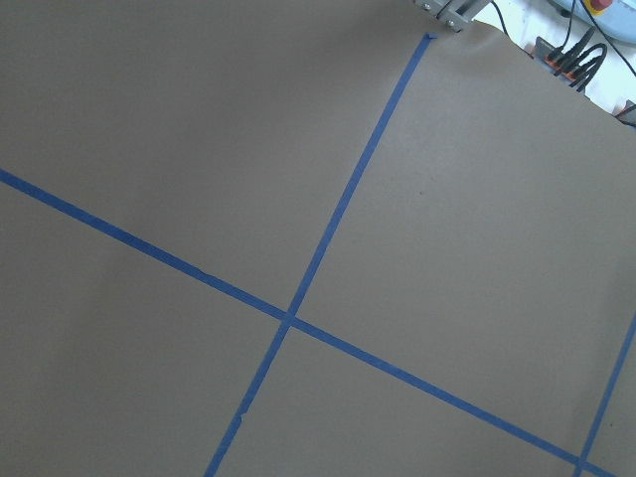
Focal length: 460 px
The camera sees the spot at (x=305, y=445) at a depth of 18.3 in.
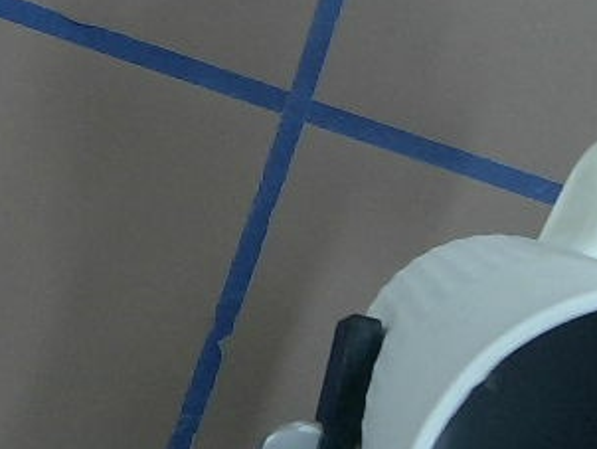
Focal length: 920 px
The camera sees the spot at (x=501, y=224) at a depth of 15.2 in.
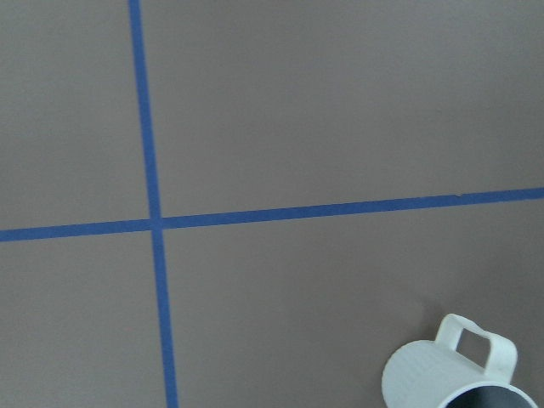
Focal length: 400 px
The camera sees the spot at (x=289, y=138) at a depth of 13.6 in.
